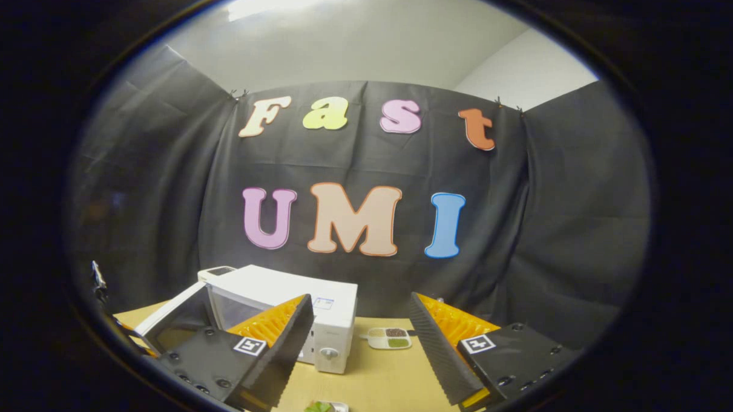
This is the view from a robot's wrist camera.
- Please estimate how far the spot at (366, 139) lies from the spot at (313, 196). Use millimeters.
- ~364 millimeters
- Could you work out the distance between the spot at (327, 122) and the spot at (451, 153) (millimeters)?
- ~591 millimeters
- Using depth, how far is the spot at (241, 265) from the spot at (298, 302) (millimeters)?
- ~848 millimeters
